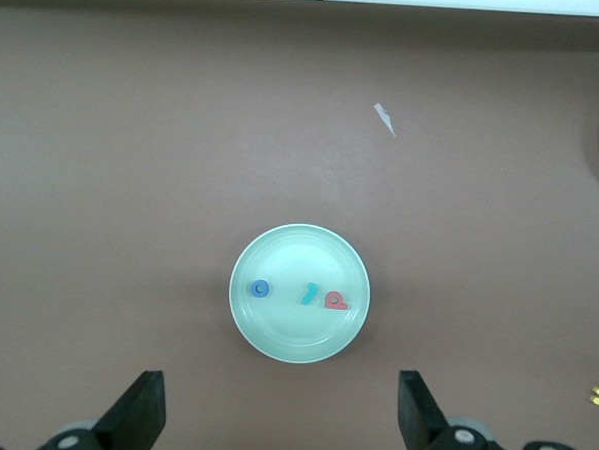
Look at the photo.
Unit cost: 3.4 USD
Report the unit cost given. 3.4 USD
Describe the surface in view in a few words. A plain brownish-grey surface
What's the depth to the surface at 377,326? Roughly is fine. Seen from the camera, the surface at 377,326 lies at a depth of 58 centimeters.
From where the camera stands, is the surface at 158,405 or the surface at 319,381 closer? Between the surface at 158,405 and the surface at 319,381, the one closer to the camera is the surface at 158,405.
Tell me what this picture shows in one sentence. A pale turquoise plate holding three small blue, turquoise and red pieces sits on a brownish-grey surface, with two dark gripper fingers at the bottom edge.
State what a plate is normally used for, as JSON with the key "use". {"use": "holding or serving food"}
